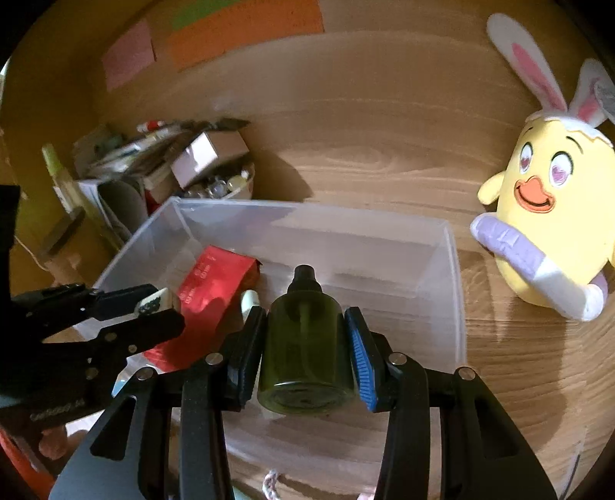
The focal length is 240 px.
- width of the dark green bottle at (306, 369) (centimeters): 3.5
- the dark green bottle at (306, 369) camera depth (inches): 3.2
